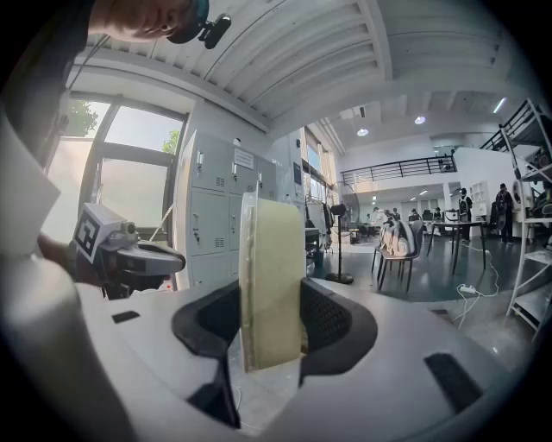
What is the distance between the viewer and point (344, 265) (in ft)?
7.509

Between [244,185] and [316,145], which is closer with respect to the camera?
[244,185]

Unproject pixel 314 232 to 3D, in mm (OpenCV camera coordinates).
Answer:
(674, 288, 2234)

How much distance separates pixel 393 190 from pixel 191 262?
23.633 feet

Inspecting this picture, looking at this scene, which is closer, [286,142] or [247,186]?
[247,186]

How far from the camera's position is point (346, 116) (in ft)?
13.338

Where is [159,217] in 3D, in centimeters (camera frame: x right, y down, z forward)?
(-128.4, 0.9, 116.1)

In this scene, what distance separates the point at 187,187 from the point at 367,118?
6702 mm

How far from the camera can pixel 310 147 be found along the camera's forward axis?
4.488 meters

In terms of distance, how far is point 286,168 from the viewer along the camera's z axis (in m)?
2.330

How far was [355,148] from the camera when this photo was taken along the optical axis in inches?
223.96

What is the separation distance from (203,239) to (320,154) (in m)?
5.745

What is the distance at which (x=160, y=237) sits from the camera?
3.655 ft

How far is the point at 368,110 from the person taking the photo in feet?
11.796

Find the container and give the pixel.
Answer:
[272, 276]

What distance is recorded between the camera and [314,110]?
143.5 cm

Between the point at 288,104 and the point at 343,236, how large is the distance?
406.4 centimetres

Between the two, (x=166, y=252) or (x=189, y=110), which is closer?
(x=166, y=252)
